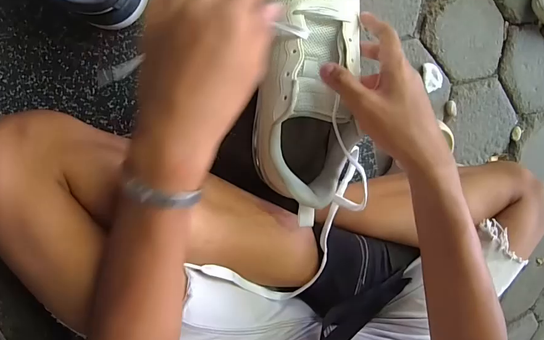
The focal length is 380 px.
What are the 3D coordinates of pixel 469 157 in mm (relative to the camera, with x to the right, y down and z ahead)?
(399, -24, 696)

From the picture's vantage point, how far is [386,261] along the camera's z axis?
432mm

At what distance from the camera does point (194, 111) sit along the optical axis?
0.23 metres

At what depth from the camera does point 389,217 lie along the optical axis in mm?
440

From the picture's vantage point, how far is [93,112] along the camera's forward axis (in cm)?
41.5

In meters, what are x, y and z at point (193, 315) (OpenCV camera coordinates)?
(-0.072, 0.134, 0.328)

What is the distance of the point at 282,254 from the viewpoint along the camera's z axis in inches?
14.87

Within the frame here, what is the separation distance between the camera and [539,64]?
661mm

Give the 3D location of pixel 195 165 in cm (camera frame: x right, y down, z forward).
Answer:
(-4.9, -0.3, 24.1)

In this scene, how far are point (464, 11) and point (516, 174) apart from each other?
0.35 meters

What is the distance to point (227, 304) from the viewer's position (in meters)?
0.36

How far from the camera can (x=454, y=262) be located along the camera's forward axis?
300 millimetres

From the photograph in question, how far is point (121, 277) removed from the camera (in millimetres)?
250
